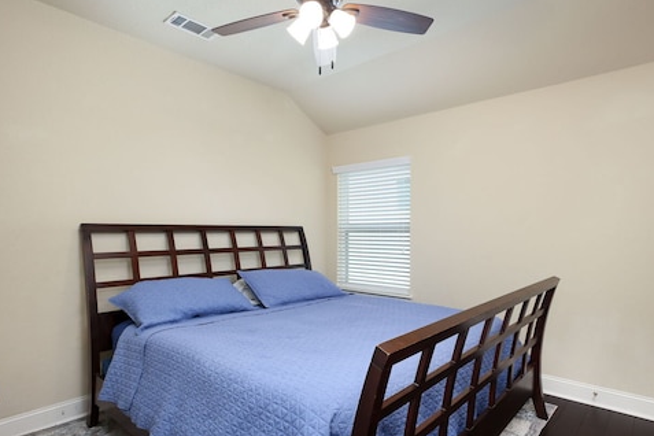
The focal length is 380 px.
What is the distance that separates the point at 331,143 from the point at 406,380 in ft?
11.3

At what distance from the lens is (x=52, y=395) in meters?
2.52

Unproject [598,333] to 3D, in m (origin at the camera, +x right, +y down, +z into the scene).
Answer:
(1.98, 0.85, 2.69)

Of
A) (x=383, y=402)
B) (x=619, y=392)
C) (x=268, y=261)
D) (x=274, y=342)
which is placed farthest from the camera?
(x=268, y=261)

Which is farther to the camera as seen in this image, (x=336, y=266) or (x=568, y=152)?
(x=336, y=266)

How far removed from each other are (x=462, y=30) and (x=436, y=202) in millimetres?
1431

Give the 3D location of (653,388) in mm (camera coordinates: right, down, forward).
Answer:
(2190, 1147, 2451)

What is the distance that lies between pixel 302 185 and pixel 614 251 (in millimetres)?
2880

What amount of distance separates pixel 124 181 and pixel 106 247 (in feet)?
1.65

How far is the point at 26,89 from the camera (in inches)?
98.7

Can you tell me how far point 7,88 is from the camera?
243cm

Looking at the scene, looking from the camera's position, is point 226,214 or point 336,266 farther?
point 336,266

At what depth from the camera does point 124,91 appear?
2.94m

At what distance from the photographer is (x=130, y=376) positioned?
214 cm

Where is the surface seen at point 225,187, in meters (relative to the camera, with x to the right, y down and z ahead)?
(-0.92, -0.27, 3.56)

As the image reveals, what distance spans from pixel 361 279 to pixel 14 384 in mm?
2998

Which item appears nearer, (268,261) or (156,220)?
(156,220)

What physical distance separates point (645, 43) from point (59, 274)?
13.5 ft

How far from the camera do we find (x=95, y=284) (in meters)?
2.60

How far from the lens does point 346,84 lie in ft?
12.1

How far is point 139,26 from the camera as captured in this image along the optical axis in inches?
111

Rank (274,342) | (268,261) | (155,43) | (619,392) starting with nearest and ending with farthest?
(274,342), (619,392), (155,43), (268,261)

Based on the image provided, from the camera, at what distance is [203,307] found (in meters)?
2.57
